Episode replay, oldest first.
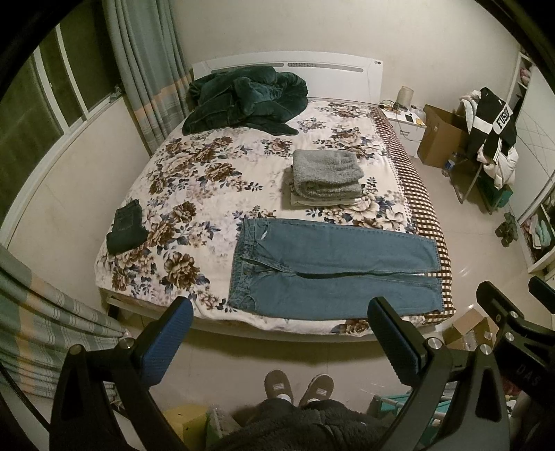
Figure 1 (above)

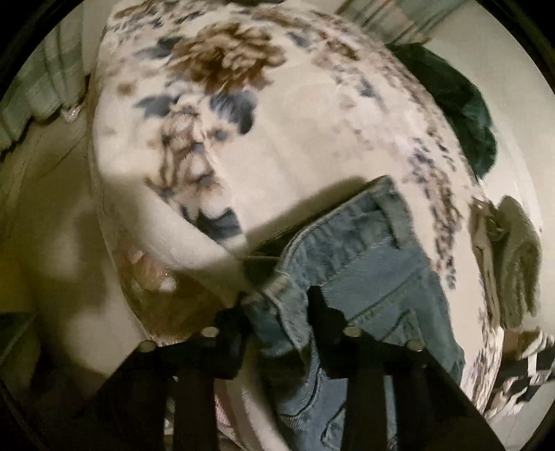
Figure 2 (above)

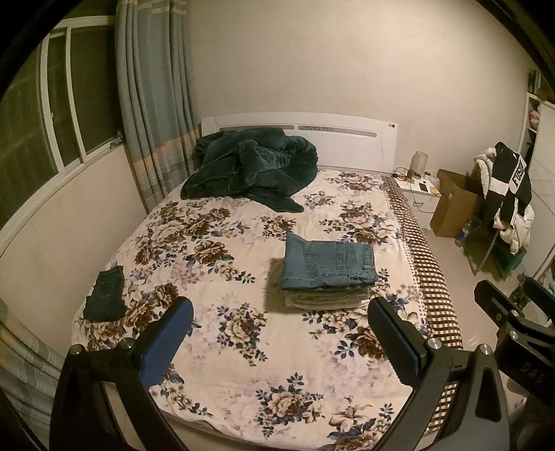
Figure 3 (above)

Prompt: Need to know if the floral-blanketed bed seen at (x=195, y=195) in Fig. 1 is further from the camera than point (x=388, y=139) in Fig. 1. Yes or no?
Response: No.

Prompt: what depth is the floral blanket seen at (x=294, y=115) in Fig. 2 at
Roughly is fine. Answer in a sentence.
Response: From where the picture was taken, the floral blanket seen at (x=294, y=115) in Fig. 2 is about 16 centimeters away.

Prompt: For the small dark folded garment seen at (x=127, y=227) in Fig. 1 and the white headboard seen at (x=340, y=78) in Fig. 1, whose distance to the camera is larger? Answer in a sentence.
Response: Between the small dark folded garment seen at (x=127, y=227) in Fig. 1 and the white headboard seen at (x=340, y=78) in Fig. 1, the object deeper in the scene is the white headboard.

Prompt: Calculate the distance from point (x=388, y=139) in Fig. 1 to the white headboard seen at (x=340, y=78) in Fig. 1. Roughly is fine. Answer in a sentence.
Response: distance from point (x=388, y=139) in Fig. 1 to the white headboard seen at (x=340, y=78) in Fig. 1 is roughly 78 centimeters

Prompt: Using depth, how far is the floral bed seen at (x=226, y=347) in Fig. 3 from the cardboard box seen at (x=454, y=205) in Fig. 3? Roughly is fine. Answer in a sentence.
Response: The estimated distance from the cardboard box seen at (x=454, y=205) in Fig. 3 to the floral bed seen at (x=226, y=347) in Fig. 3 is 192 centimeters.

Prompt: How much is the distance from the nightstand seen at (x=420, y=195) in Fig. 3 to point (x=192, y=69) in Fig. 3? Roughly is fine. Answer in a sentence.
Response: In the real scene, the nightstand seen at (x=420, y=195) in Fig. 3 and point (x=192, y=69) in Fig. 3 are separated by 225 centimeters, point to point.

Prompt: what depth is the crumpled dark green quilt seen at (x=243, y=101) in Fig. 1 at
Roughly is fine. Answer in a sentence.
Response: The distance between the lens and the crumpled dark green quilt seen at (x=243, y=101) in Fig. 1 is 115 centimeters.

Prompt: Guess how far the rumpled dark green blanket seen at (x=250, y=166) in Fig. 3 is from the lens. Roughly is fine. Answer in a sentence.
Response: Measured from the camera, the rumpled dark green blanket seen at (x=250, y=166) in Fig. 3 is 119 centimeters away.

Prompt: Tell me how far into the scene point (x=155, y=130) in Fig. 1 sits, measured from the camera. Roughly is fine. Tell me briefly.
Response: The depth at point (x=155, y=130) in Fig. 1 is 131 centimeters.

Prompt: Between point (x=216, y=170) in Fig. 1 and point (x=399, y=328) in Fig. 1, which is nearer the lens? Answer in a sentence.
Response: Out of point (x=399, y=328) in Fig. 1 and point (x=216, y=170) in Fig. 1, closest to the camera is point (x=399, y=328) in Fig. 1.

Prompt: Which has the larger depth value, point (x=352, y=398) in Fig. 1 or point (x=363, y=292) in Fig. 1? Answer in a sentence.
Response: For point (x=352, y=398) in Fig. 1 versus point (x=363, y=292) in Fig. 1, the deeper object is point (x=352, y=398) in Fig. 1.

